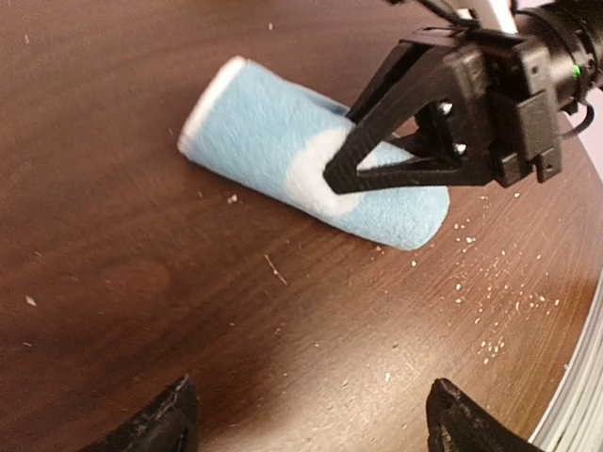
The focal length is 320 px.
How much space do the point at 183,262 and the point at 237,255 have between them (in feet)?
0.092

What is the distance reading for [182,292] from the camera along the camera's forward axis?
14.3cm

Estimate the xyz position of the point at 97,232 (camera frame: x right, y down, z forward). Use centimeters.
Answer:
(-10.7, -0.2, 13.5)

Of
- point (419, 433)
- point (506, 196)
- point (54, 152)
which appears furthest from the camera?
point (506, 196)

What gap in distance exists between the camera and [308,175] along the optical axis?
0.143 m

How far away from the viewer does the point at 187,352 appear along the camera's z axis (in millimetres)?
135

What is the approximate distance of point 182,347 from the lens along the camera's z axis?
0.135 metres

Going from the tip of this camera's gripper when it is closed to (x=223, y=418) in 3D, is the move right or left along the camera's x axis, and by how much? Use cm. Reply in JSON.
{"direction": "left", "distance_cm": 4.2}

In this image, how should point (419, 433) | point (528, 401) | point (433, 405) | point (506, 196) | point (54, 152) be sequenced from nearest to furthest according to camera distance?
1. point (433, 405)
2. point (54, 152)
3. point (419, 433)
4. point (528, 401)
5. point (506, 196)

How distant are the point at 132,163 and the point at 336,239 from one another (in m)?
0.123

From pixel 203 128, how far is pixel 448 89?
0.341 feet

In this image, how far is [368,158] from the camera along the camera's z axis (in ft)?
0.478

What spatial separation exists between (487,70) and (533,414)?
0.270m

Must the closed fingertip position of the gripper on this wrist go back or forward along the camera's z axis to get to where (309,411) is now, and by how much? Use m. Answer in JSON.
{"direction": "forward", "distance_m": 0.053}

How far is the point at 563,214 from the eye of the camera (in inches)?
11.86

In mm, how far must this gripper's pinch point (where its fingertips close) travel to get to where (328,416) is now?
69

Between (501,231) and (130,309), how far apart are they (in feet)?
0.899

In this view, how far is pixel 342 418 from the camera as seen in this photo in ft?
0.491

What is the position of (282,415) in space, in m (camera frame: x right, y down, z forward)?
(-0.014, 0.090, 0.140)

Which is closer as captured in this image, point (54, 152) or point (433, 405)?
point (433, 405)

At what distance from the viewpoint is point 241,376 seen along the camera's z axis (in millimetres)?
140

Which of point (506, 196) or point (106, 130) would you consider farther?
point (506, 196)

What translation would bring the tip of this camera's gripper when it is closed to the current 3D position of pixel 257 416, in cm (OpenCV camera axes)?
(-2.7, 3.5, 4.3)

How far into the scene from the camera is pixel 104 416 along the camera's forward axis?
0.111m

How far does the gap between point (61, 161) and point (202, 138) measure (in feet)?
0.296

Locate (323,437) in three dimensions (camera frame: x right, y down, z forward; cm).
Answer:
(0.7, 10.6, 14.3)
